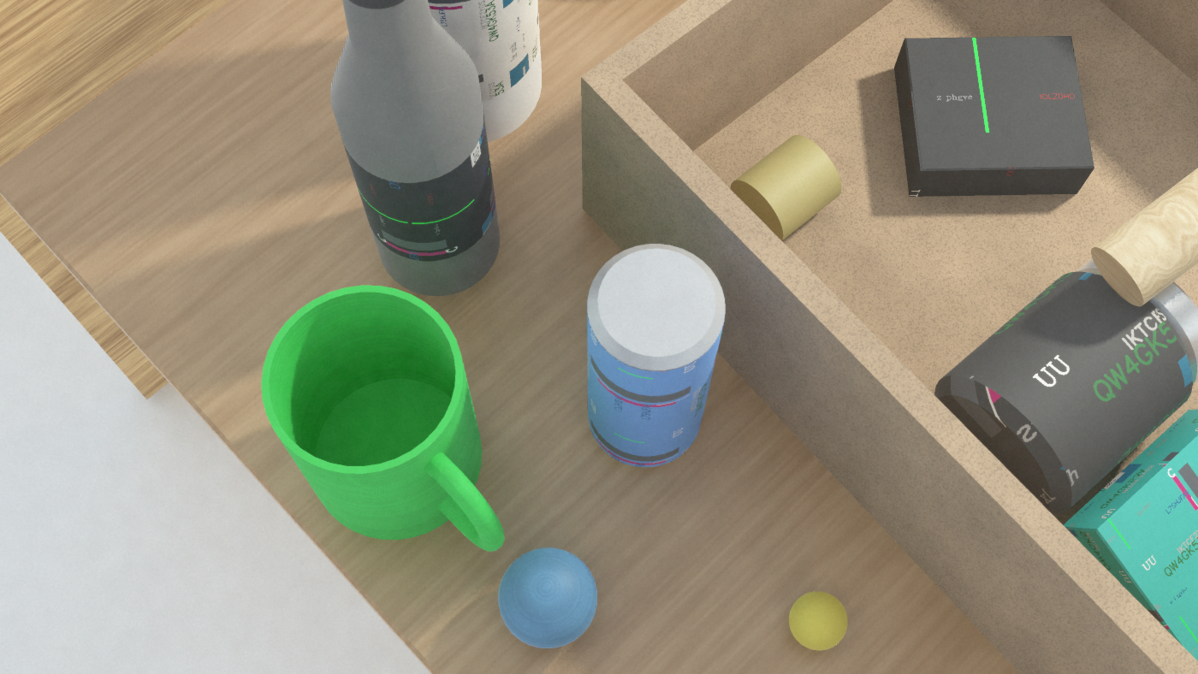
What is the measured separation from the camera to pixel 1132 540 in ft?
1.936

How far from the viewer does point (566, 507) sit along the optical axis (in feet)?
2.114

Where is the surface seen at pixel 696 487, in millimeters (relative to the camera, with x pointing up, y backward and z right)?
(-69, -648, 45)

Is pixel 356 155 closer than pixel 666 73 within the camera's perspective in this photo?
Yes

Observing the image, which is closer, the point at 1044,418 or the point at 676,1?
the point at 1044,418

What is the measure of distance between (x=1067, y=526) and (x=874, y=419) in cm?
11.1

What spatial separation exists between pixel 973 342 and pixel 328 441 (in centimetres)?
30.8

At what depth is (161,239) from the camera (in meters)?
0.694

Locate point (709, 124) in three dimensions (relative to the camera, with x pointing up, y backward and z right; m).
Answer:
(0.105, -0.699, 0.055)

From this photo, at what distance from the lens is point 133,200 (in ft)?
2.304

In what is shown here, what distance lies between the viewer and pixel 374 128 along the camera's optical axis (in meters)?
0.548

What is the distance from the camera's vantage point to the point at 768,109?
720 mm

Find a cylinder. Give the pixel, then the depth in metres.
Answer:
(789,185), 0.663 metres

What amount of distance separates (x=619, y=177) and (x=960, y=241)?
18.1 centimetres

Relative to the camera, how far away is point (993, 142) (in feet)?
2.238

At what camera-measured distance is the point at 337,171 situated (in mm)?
709

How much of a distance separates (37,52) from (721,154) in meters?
0.576

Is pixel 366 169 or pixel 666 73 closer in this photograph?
pixel 366 169

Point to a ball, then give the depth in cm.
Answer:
(818, 620), 60.1 cm
